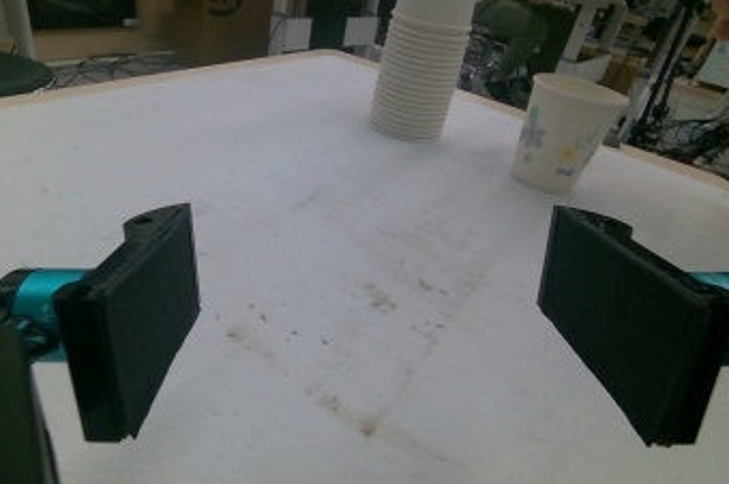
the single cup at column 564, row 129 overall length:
9.5 cm
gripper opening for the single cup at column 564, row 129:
5.9 cm
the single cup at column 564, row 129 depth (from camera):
35.3 cm
